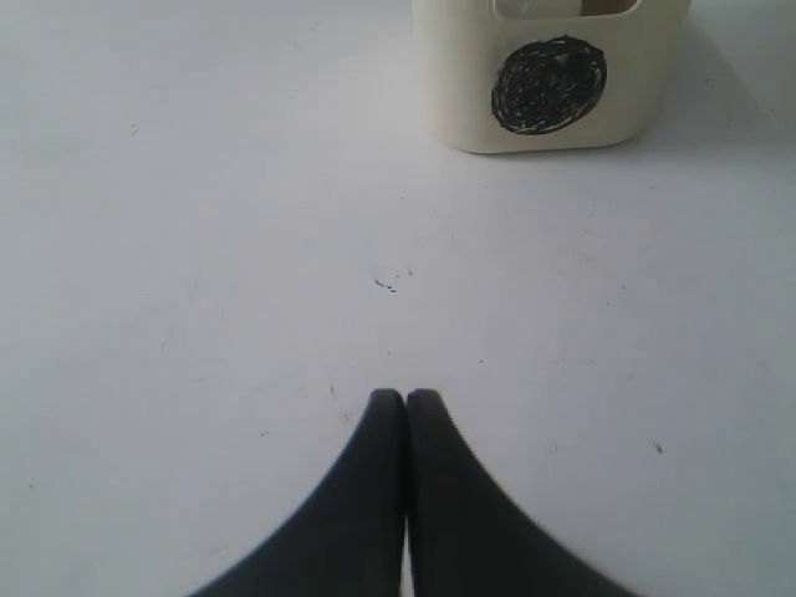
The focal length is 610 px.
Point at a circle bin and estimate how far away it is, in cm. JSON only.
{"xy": [547, 75], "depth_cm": 34.9}
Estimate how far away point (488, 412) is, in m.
0.261
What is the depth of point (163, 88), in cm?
50.6
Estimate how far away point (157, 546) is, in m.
0.226
